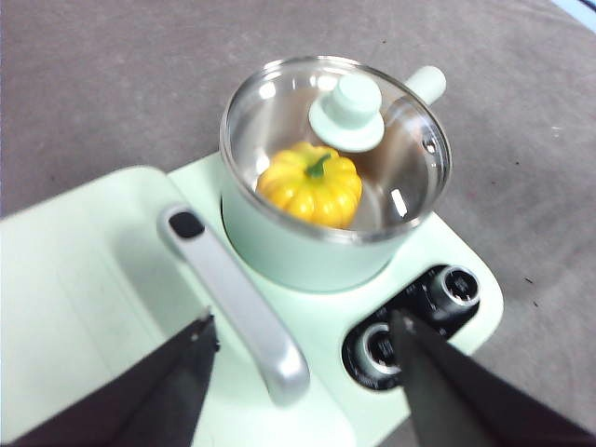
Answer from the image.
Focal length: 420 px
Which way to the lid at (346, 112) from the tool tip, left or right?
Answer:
The lateral correction needed for the lid at (346, 112) is to the right.
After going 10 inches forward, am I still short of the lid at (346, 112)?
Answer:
no
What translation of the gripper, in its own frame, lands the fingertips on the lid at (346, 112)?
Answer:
The hand-frame displacement from the fingertips to the lid at (346, 112) is 0.9 inches to the right, 1.8 inches up and 6.0 inches forward.
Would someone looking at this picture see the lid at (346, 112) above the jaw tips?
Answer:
Yes.
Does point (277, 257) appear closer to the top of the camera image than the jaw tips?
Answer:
Yes.
